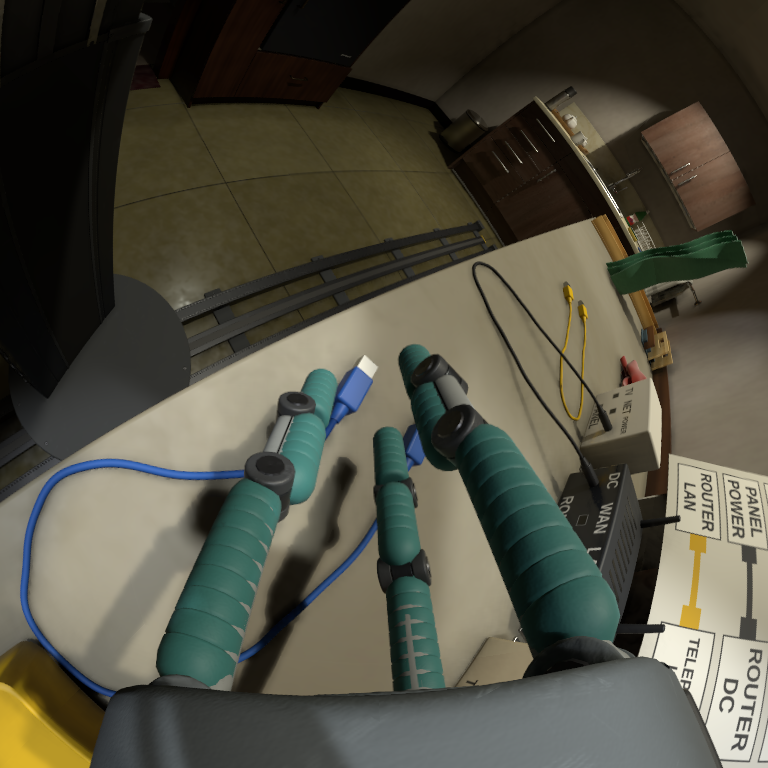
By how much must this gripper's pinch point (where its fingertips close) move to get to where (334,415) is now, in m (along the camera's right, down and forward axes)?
(-0.023, 0.007, 0.030)

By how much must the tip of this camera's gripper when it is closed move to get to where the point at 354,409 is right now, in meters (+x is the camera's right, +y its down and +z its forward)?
(-0.013, 0.004, 0.035)

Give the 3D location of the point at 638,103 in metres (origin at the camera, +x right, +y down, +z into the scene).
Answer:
(1.935, -2.133, 1.595)

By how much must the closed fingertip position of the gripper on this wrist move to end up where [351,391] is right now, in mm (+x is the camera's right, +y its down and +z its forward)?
(-14, -6, 36)

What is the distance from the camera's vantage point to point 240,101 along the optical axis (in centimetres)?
129.7

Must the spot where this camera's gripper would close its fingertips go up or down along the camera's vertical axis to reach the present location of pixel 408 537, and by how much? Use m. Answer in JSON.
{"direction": "down", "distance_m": 0.044}

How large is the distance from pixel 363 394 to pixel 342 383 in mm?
14

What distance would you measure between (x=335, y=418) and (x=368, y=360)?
0.045 m

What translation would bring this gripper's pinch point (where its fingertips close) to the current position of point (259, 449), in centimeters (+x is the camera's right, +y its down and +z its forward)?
(-6.0, 2.3, 0.7)

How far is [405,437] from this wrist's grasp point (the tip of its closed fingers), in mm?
70

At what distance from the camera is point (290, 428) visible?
120 millimetres

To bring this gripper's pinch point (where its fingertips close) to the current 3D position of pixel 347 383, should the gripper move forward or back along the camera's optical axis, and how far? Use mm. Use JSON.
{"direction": "forward", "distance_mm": 37}

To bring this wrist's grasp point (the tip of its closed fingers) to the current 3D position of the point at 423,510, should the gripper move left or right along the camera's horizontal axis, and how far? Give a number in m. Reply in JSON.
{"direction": "right", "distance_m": 0.031}

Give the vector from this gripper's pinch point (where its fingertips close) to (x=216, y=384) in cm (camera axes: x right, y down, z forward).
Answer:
(-8.2, -1.1, 0.2)

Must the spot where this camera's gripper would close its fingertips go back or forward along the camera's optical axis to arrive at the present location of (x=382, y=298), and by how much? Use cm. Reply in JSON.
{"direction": "forward", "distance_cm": 9.3}

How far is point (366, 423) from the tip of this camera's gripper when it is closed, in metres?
0.055

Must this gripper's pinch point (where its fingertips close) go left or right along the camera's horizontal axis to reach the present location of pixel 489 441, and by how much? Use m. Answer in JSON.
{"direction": "right", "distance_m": 0.029}

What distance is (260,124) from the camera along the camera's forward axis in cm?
134.8

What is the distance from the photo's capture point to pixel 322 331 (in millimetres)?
218

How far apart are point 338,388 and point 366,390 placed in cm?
1.7
